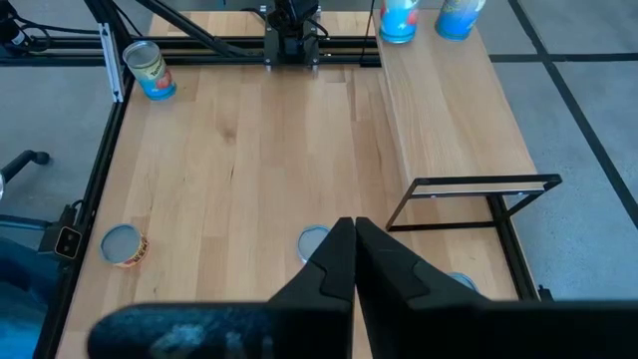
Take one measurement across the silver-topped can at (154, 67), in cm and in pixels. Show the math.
Real size ≈ 6.3 cm
Edge pixels: (137, 78), (164, 61)
Size in pixels = √((164 − 137)² + (78 − 61)²) = 32 px
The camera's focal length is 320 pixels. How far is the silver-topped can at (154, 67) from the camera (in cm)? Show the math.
Distance = focal length × real size / size in pixels = 320 × 6.3 / 32 = 63.0 cm
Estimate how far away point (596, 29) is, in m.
2.13
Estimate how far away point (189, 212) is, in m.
0.57
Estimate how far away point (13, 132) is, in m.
1.57
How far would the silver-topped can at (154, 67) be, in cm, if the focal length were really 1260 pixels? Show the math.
Distance = focal length × real size / size in pixels = 1260 × 6.3 / 32 = 248.1 cm
